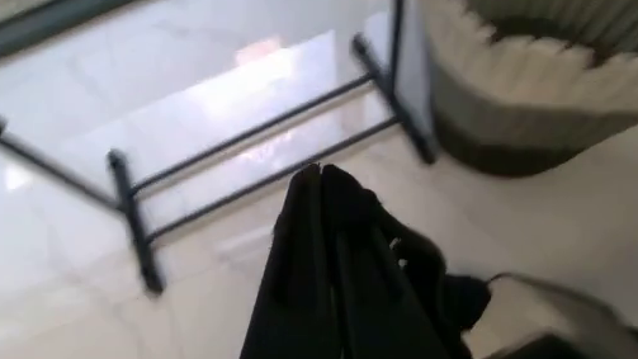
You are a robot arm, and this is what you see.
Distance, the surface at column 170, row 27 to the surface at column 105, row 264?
72.4 cm or so.

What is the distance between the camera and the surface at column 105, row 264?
The surface at column 105, row 264 sits about 95.5 cm away.

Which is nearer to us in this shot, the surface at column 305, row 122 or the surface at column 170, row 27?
I'd say the surface at column 305, row 122.

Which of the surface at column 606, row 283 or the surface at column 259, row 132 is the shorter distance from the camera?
The closer one is the surface at column 606, row 283.

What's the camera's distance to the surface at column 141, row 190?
I'd say 102.5 cm.

